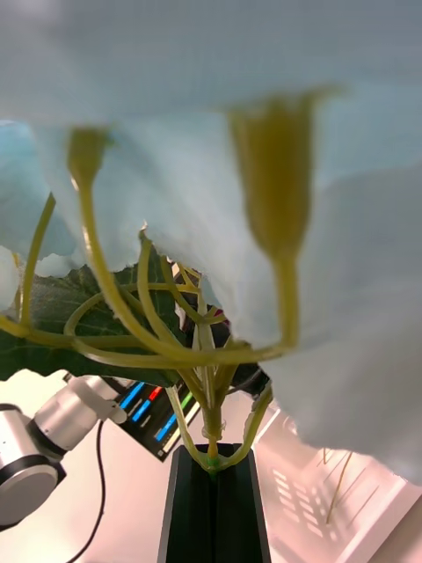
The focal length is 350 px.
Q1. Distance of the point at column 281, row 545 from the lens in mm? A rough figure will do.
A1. 412 mm

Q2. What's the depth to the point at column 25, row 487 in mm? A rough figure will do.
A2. 394 mm

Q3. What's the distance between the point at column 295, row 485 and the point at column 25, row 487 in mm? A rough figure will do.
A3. 418 mm

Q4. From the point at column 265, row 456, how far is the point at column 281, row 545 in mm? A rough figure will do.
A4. 206 mm

